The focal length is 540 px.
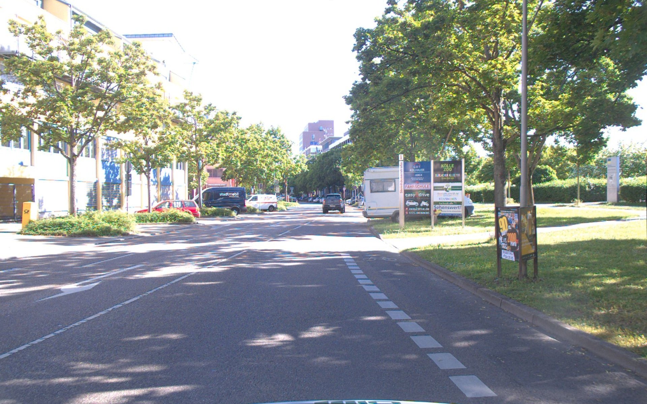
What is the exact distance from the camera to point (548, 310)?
23.0 ft

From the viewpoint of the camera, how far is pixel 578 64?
10187 millimetres

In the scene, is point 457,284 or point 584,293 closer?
point 584,293

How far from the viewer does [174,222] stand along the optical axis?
113 ft

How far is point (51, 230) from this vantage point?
79.0 ft

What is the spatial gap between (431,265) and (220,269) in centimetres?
461

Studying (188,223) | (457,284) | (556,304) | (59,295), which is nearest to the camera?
(556,304)

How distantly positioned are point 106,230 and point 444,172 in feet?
50.0

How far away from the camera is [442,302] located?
8.25m

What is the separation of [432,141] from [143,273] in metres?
16.8

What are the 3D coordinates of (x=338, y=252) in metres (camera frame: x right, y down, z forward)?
(0.29, 1.50, 15.93)

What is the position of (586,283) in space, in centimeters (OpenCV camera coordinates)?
(422, 132, 893)

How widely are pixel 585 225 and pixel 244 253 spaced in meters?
14.3

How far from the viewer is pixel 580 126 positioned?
10523 mm

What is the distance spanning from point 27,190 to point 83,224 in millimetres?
11665

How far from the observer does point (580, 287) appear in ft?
28.1

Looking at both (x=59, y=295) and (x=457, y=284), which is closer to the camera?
(x=59, y=295)

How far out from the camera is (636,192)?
37.3 meters

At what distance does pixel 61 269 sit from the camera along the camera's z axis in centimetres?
1313

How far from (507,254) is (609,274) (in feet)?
6.45

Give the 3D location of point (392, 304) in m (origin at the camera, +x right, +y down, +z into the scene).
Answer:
(0.94, 1.50, 8.09)

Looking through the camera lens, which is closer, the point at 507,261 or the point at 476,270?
the point at 476,270

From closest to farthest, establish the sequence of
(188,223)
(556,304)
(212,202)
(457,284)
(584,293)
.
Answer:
1. (556,304)
2. (584,293)
3. (457,284)
4. (188,223)
5. (212,202)
